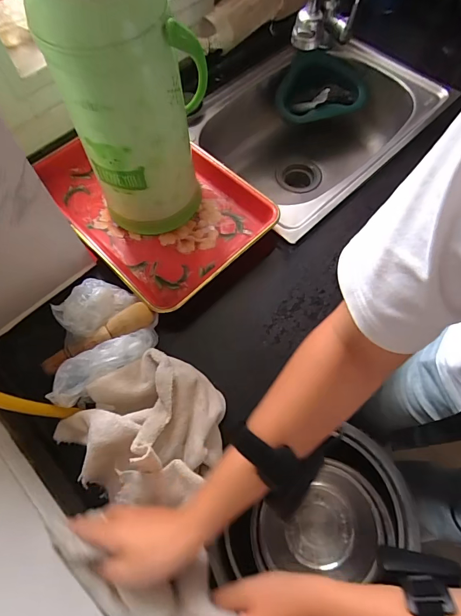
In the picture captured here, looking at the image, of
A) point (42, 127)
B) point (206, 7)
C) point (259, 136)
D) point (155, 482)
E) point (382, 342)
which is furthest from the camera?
point (259, 136)

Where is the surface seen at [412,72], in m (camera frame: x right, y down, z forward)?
(0.420, -0.544, 0.855)

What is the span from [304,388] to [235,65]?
79.1 centimetres

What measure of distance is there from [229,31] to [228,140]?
0.802 feet

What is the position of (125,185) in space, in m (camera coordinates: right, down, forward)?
(-0.152, -0.176, 0.534)

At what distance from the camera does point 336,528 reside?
65.7cm

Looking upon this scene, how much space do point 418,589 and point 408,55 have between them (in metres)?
1.03

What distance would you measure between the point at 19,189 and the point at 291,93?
67.7cm

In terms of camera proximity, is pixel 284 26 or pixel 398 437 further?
pixel 284 26

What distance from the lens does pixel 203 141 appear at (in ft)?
2.96

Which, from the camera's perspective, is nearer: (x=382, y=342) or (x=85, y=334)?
(x=382, y=342)

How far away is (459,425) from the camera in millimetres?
465

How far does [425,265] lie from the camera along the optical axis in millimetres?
241

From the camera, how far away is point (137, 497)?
0.42 metres

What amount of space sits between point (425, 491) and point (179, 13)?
3.424ft

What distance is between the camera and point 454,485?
2.392 feet

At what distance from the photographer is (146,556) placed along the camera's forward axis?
0.31 m

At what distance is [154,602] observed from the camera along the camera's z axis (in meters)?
0.32

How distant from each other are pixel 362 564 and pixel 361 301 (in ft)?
1.58

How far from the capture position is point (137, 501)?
1.391 feet

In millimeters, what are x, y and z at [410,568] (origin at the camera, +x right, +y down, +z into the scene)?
(167, 241, 343)

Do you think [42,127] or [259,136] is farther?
[259,136]

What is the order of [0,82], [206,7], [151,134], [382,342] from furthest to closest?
1. [206,7]
2. [0,82]
3. [151,134]
4. [382,342]
